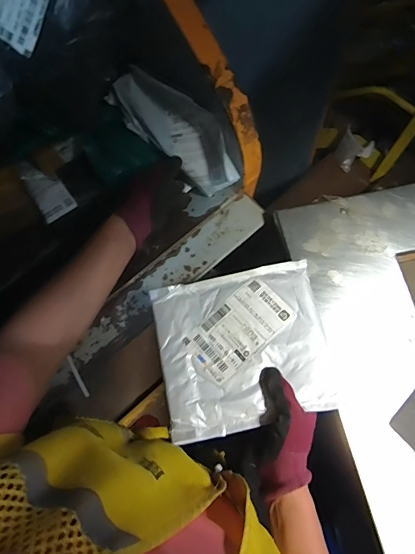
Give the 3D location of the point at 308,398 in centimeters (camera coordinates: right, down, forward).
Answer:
(11.5, 13.9, 44.6)

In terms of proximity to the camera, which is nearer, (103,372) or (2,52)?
(2,52)

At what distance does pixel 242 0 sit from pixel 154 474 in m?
1.355

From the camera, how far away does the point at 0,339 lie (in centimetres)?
39.9

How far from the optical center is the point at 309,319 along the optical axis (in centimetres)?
47.2

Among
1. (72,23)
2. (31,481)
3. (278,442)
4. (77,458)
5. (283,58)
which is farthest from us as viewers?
(283,58)

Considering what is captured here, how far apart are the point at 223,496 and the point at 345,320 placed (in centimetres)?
28.8

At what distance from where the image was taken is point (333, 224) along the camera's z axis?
58.6cm

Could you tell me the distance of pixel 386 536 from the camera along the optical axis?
0.465 meters

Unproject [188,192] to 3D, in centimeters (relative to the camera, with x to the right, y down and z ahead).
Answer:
(-3.3, -14.3, 65.7)

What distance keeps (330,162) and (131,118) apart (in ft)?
3.944

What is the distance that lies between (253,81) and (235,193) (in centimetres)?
86.7

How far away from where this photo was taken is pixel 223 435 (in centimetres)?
44.1

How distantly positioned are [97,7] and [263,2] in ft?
3.082

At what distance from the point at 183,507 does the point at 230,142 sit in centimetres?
45.6

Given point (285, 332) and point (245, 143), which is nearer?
point (285, 332)

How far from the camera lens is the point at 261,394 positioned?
45.1 cm

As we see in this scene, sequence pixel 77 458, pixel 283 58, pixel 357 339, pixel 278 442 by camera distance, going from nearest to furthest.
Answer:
1. pixel 77 458
2. pixel 278 442
3. pixel 357 339
4. pixel 283 58

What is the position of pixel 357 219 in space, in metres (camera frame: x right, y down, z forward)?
(0.227, -0.088, 0.587)

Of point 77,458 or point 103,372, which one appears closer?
point 77,458

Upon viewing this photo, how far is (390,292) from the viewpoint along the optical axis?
0.560m

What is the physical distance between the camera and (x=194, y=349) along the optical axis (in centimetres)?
47.5

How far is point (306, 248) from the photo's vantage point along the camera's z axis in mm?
571
